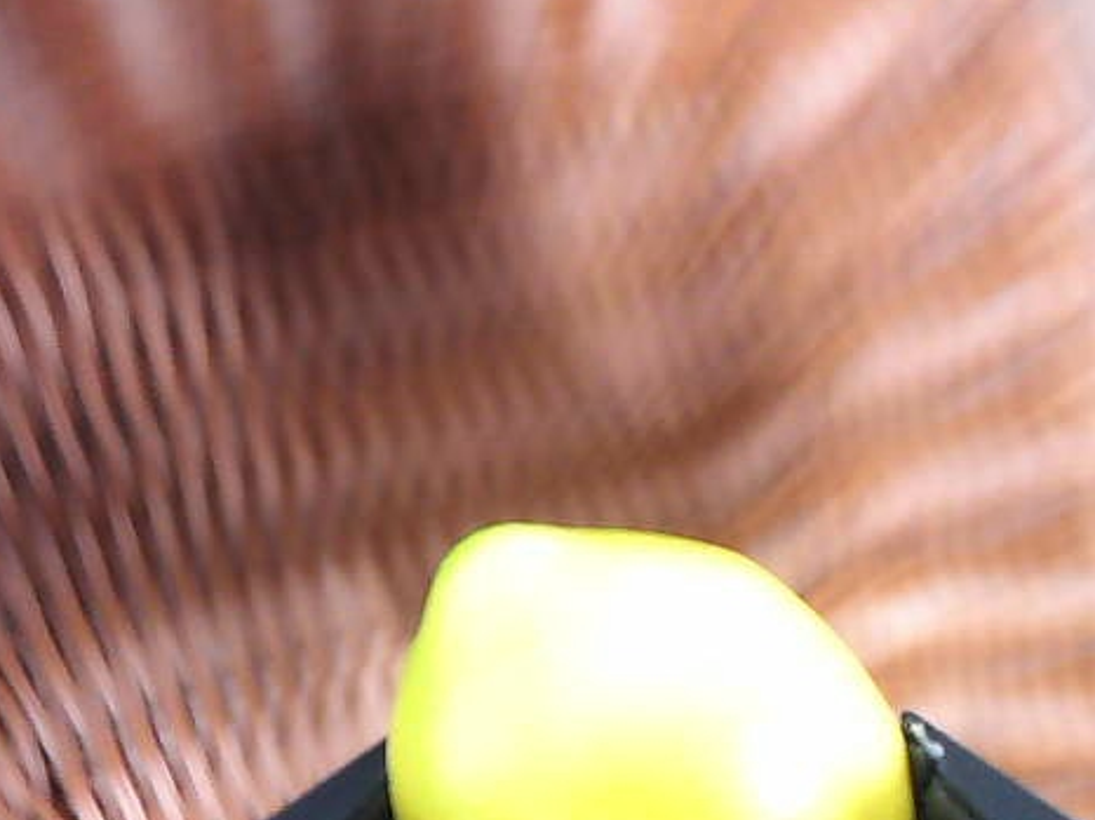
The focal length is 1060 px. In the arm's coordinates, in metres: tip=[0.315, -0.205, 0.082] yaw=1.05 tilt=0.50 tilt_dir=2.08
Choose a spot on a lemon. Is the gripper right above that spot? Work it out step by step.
Lemon: pixel (659, 804)
Spot straight below the gripper: (663, 753)
Offset right in the picture ~ -0.011 m
Offset up in the picture ~ 0.001 m
Picture right, in the arm's axes = (cos(yaw), sin(yaw)) = (cos(1.05), sin(1.05)) = (0.498, 0.867)
Picture up, in the arm's axes = (-sin(yaw), cos(yaw)) = (-0.867, 0.498)
Move = offset right * picture right + offset up * picture up = -0.011 * (0.498, 0.867) + 0.001 * (-0.867, 0.498) = (-0.006, -0.009) m
Goal = tip + move = (0.315, -0.205) + (-0.006, -0.009) = (0.309, -0.214) m
Distance to move = sqrt((-0.006)**2 + (-0.009)**2) = 0.011 m
Lined up (within 0.02 m)? 0.011 < 0.02, so yes
